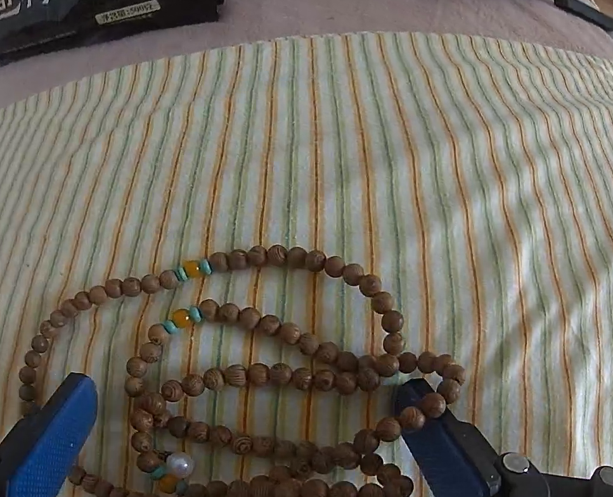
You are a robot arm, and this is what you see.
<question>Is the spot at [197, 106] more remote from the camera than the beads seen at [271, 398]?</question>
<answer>yep</answer>
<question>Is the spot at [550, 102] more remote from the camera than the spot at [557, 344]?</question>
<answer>yep</answer>
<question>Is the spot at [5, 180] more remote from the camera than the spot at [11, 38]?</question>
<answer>nope</answer>
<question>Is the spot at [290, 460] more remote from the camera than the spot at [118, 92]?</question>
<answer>nope</answer>
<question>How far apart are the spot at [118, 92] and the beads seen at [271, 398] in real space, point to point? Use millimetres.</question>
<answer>Best guess: 171 mm.</answer>
